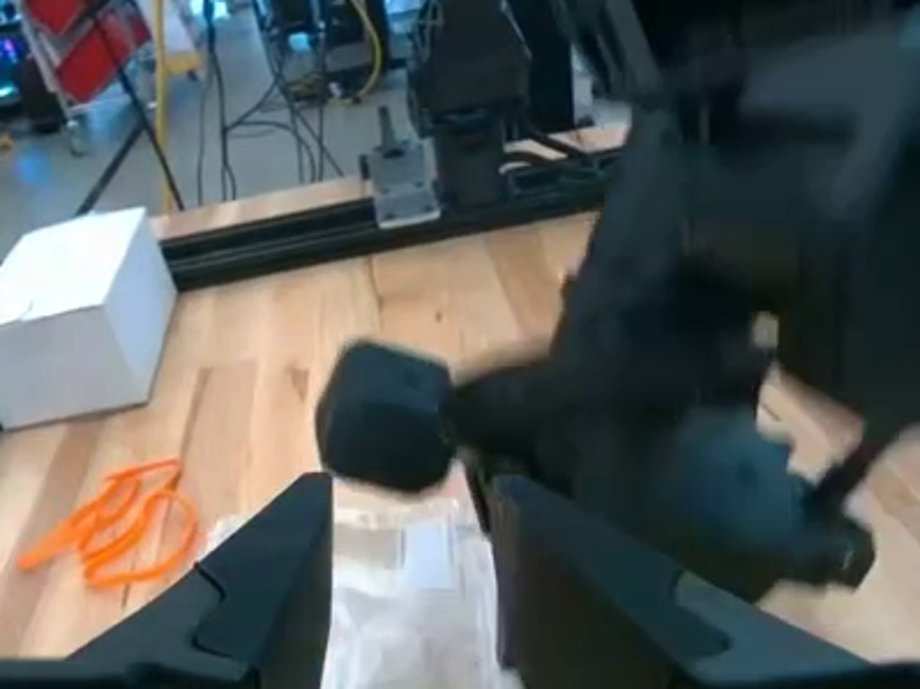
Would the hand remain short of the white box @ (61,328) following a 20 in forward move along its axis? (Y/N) N
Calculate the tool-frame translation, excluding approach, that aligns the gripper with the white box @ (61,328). The gripper should go 0.191 m left and 0.070 m down.
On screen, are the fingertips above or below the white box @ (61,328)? The fingertips appear below the white box @ (61,328) in the picture.
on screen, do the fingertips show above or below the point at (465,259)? In the picture, the fingertips are below the point at (465,259).
